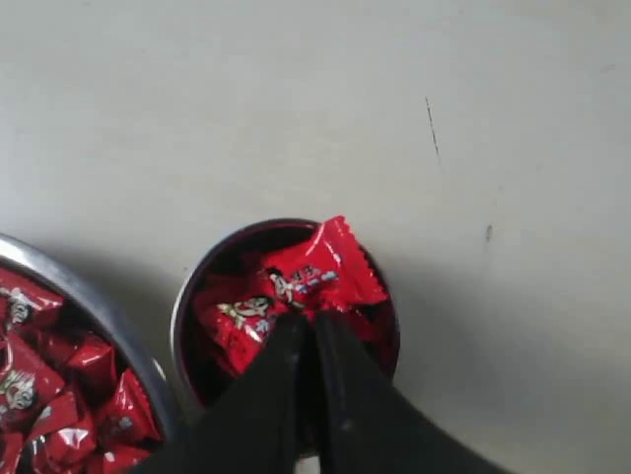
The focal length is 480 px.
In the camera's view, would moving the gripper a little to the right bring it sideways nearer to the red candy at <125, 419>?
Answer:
No.
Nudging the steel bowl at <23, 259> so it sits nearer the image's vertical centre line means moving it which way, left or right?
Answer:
Right.
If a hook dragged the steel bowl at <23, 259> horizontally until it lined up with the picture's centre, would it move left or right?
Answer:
Right.
